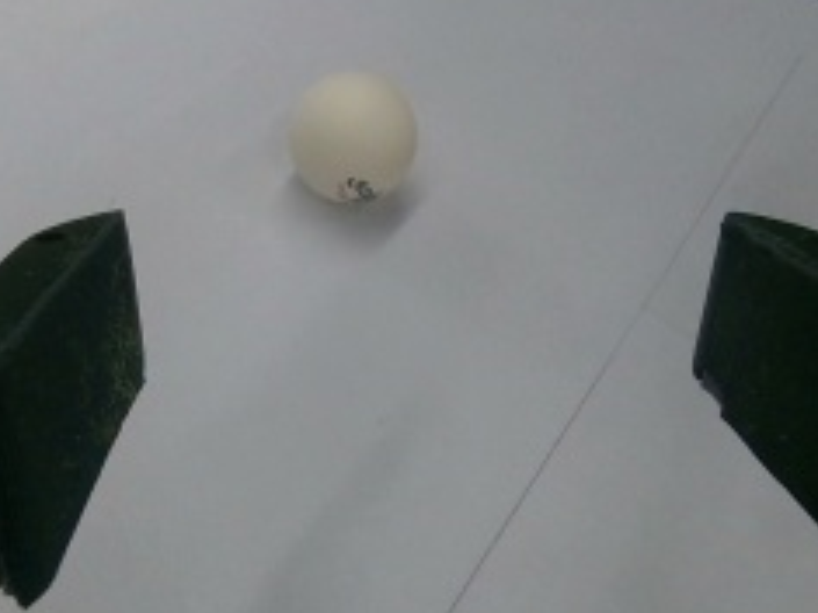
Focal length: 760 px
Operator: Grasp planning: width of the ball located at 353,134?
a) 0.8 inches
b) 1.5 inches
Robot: b) 1.5 inches
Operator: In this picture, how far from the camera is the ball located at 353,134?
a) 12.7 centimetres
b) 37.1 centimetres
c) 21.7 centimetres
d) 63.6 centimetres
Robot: c) 21.7 centimetres
